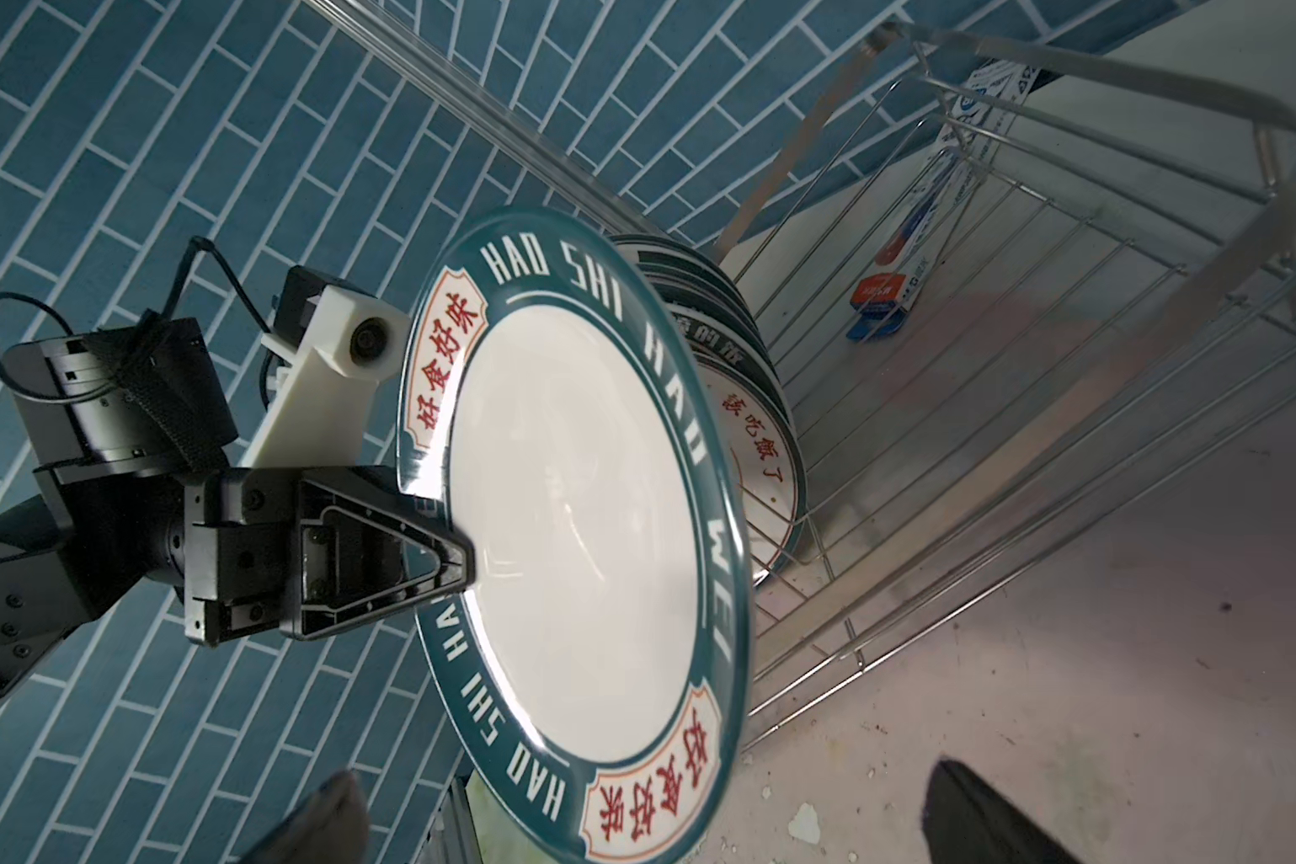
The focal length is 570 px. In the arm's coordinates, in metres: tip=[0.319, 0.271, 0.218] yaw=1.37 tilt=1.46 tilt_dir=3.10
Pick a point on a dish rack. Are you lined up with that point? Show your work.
Dish rack: pixel (1177, 212)
Where the gripper would land, going straight down: below the image
Offset right in the image ≈ 0.175 m
Offset up in the image ≈ 0.238 m
Image right, in the arm's axes = (cos(yaw), sin(yaw)) = (cos(1.37), sin(1.37)) = (0.199, 0.980)
Image up, in the arm's axes = (-sin(yaw), cos(yaw)) = (-0.980, 0.199)
Move = offset right × image right + offset up × image up = 0.175 × (0.199, 0.980) + 0.238 × (-0.980, 0.199) = (-0.198, 0.219) m
New position = tip + move = (0.319, 0.271) + (-0.198, 0.219) = (0.121, 0.490) m
Distance to move = √((-0.198)² + 0.219²) = 0.295 m
Lined up (within 0.02 m)? 0.295 ≥ 0.02, so no
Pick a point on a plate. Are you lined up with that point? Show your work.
Plate: pixel (554, 440)
Where the gripper would land, going straight down: below the image
Offset right in the image ≈ -0.012 m
Offset up in the image ≈ 0.094 m
Image right, in the arm's axes = (cos(yaw), sin(yaw)) = (cos(1.37), sin(1.37)) = (0.199, 0.980)
Image up, in the arm's axes = (-sin(yaw), cos(yaw)) = (-0.980, 0.199)
Move = offset right × image right + offset up × image up = -0.012 × (0.199, 0.980) + 0.094 × (-0.980, 0.199) = (-0.095, 0.007) m
New position = tip + move = (0.319, 0.271) + (-0.095, 0.007) = (0.224, 0.278) m
Distance to move = √((-0.095)² + 0.007²) = 0.095 m
Lined up (within 0.02 m)? 0.095 ≥ 0.02, so no
